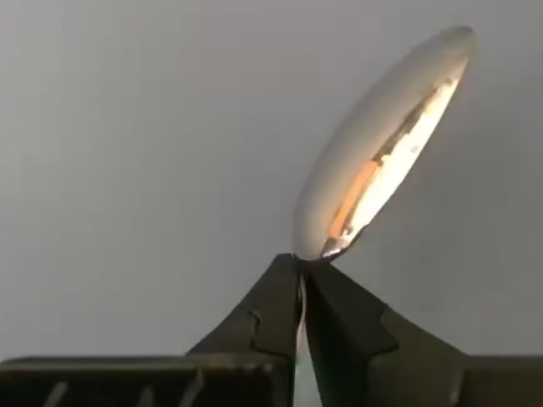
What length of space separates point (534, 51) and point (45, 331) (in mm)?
183

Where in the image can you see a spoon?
[385, 142]

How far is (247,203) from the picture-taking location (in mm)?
129

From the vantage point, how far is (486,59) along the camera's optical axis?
115mm

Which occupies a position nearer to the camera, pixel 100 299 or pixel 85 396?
pixel 85 396

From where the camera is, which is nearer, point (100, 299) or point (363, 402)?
point (363, 402)

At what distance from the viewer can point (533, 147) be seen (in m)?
0.121

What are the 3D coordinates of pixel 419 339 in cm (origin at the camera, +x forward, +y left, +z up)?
(6.3, -2.3, -2.1)

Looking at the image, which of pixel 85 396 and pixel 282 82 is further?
pixel 282 82

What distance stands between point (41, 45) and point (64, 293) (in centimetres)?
8.2

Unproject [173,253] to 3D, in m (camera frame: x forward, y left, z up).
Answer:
(0.134, 0.033, -0.017)

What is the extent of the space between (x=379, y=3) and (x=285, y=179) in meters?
0.056

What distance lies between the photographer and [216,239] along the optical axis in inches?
5.22

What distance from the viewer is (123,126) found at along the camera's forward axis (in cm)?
12.3

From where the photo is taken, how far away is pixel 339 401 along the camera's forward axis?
0.239ft

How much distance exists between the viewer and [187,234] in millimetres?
132

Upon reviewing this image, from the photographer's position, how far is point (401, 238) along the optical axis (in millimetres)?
131

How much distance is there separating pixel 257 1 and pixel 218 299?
0.095 metres
